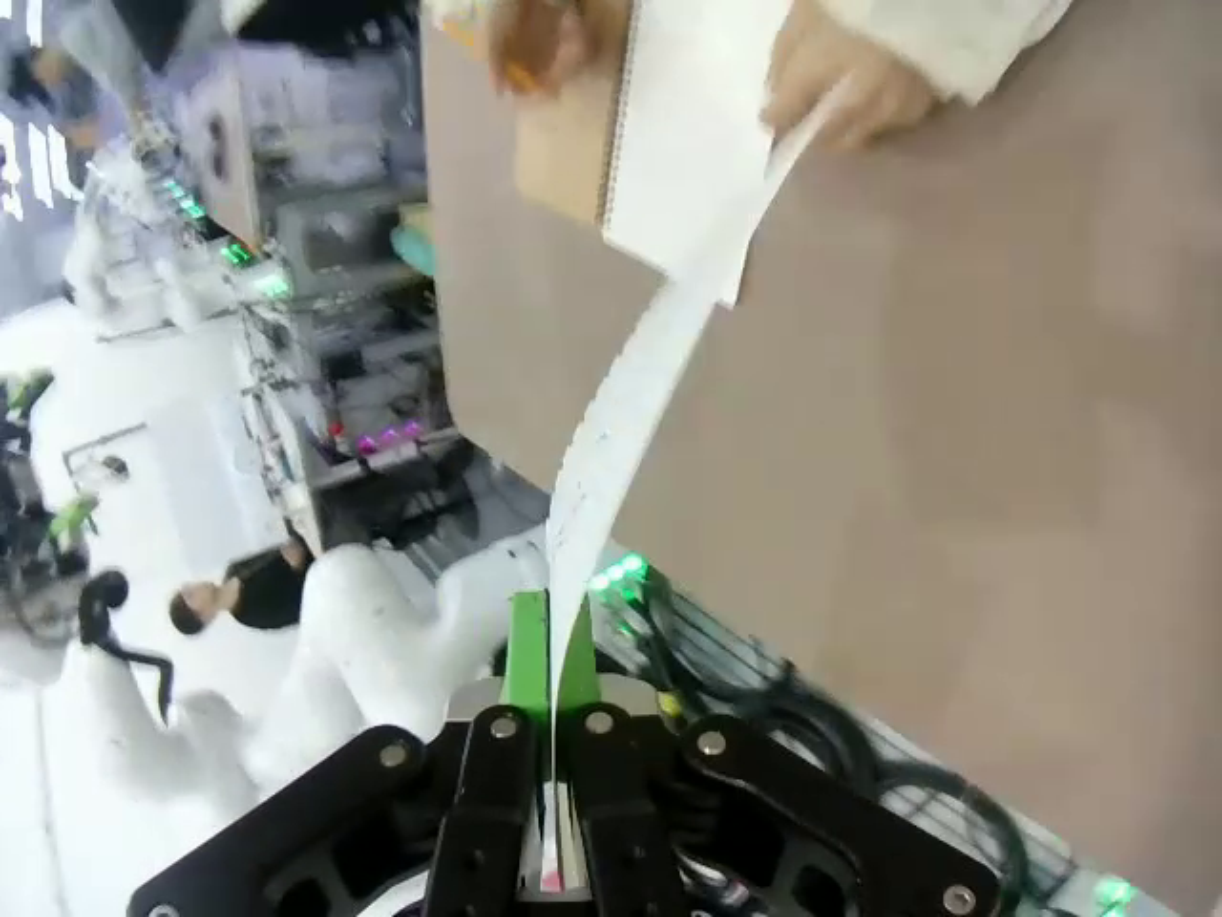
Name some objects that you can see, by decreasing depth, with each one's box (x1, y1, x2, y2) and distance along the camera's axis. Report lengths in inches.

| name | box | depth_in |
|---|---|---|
| brown cardboard notebook cover | [516, 0, 632, 225] | 20.5 |
| white spiral notebook | [601, 0, 790, 275] | 16.6 |

